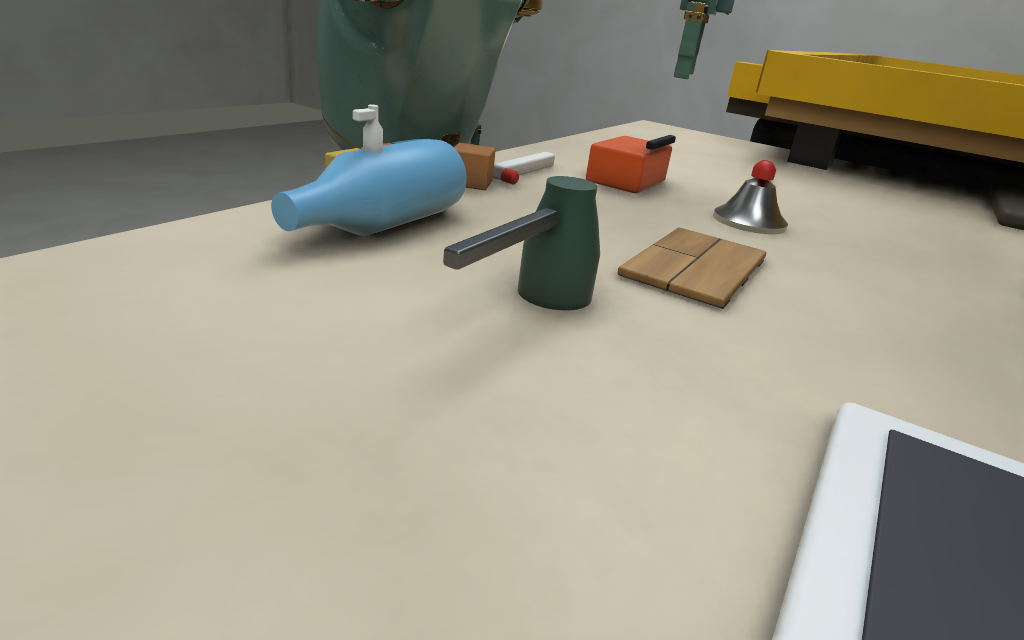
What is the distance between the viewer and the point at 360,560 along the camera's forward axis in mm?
291

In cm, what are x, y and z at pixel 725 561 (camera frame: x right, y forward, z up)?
(10.7, 31.6, -12.1)

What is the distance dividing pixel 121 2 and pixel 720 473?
506.7cm

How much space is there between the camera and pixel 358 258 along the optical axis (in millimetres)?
609

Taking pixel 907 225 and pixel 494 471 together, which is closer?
pixel 494 471

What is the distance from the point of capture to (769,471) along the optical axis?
385 millimetres

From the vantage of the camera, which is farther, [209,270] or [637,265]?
[637,265]

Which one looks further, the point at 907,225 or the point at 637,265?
the point at 907,225

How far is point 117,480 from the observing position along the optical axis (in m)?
0.318

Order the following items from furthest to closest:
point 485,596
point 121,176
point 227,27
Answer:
point 227,27 → point 121,176 → point 485,596

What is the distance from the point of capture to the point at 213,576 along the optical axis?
274mm

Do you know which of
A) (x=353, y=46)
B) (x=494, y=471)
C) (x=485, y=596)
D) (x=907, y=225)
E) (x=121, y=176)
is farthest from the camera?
(x=121, y=176)

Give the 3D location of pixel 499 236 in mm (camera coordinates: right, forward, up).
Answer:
(-9, 451, 60)

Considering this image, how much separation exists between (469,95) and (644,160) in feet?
1.650

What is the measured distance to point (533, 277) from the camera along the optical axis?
0.552m

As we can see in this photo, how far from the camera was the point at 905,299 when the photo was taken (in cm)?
68.0

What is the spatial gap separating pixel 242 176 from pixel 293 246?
3.079 metres

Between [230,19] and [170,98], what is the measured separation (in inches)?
30.46

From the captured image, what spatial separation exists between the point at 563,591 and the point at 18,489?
267mm

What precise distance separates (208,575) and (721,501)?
0.264 metres

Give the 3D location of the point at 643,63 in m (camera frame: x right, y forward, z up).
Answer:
(0.788, 3.768, 1.536)

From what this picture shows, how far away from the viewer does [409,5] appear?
1.065 meters

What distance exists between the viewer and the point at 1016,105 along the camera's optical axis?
105.3 cm
